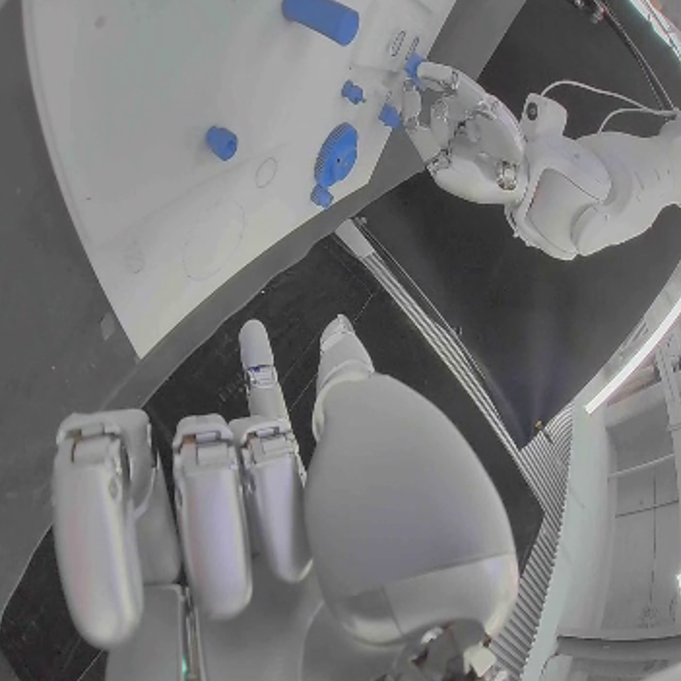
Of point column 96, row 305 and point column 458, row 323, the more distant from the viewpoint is point column 458, row 323.
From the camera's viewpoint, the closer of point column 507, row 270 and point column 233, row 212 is point column 233, row 212.
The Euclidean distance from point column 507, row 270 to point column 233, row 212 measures 148.3 cm.
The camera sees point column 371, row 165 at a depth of 40.0 cm.
